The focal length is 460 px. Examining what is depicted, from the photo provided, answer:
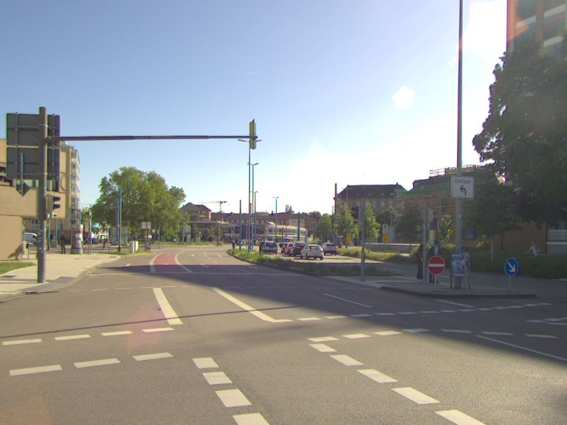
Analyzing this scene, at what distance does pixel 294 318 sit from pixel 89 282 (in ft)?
30.5

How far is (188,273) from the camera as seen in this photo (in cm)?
1902

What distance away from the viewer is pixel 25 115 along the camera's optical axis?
16.8 meters

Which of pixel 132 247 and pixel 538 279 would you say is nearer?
pixel 538 279

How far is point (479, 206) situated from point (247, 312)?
27.7 meters

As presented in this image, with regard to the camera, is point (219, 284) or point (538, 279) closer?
point (219, 284)

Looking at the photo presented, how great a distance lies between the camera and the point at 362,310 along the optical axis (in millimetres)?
10336

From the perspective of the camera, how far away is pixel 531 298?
13946 millimetres

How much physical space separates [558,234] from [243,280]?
42597mm

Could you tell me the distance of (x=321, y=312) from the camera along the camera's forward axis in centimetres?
962

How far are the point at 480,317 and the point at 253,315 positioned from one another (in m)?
4.82

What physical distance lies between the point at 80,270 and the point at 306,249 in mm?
27073

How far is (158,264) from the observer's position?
25.5 metres

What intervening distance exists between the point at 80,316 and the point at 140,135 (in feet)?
34.4

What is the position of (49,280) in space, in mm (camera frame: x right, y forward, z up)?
(-8524, 16187, -2355)

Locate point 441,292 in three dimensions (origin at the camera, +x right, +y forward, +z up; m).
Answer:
(4.95, 14.84, -2.45)

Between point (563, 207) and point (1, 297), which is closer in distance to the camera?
point (1, 297)

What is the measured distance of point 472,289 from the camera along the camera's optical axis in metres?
15.2

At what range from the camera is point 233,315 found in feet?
29.2

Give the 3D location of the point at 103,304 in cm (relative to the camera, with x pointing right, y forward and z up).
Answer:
(-406, 1009, -198)

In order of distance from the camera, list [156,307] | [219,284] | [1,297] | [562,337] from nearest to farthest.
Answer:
[562,337] → [156,307] → [1,297] → [219,284]

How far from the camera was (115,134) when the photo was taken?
17.3 meters

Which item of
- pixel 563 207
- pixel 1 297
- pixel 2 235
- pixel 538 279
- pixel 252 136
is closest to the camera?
pixel 1 297
